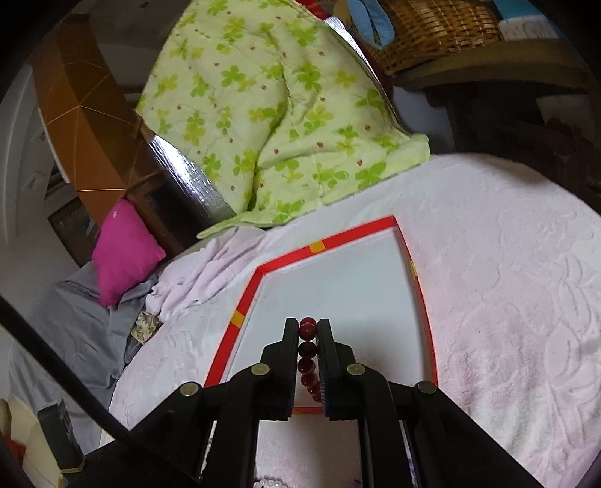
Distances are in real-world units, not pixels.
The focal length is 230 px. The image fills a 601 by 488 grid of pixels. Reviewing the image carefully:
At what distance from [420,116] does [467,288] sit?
0.860 m

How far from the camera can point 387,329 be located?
224 millimetres

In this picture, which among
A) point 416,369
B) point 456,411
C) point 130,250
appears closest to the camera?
point 456,411

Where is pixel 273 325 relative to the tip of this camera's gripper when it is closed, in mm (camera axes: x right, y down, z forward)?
(-46, 51, 195)

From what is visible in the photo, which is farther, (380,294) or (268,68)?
(268,68)

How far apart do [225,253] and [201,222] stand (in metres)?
0.608

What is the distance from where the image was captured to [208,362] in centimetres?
34.9

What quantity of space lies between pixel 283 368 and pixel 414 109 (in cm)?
101.9

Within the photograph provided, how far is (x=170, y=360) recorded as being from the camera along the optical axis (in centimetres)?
41.1

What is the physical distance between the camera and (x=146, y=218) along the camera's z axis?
2.649 ft

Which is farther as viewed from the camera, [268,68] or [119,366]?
[268,68]

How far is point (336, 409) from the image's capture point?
0.066 meters

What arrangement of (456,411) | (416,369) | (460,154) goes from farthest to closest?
(460,154) > (416,369) > (456,411)

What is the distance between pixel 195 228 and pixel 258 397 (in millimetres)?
1136

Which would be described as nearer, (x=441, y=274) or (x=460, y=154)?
(x=441, y=274)

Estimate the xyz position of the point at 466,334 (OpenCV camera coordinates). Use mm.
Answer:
(156, 67, 175)

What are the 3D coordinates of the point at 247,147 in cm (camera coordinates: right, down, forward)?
(-20.6, -42.6, 74.1)

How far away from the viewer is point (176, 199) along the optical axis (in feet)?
3.281

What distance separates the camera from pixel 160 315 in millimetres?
649

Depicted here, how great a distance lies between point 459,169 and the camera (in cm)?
38.7

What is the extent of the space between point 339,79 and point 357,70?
75mm

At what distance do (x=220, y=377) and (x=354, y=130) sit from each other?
0.759 meters

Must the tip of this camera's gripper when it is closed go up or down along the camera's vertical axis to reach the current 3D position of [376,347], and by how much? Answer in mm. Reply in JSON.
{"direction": "down", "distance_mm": 47}

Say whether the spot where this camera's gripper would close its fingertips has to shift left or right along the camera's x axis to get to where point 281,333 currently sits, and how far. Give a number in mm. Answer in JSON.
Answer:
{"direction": "left", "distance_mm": 33}

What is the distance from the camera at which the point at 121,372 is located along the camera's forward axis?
525 mm

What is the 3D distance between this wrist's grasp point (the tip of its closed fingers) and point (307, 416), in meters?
0.131

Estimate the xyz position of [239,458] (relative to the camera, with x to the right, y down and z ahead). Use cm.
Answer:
(-1.6, 4.8, 4.1)
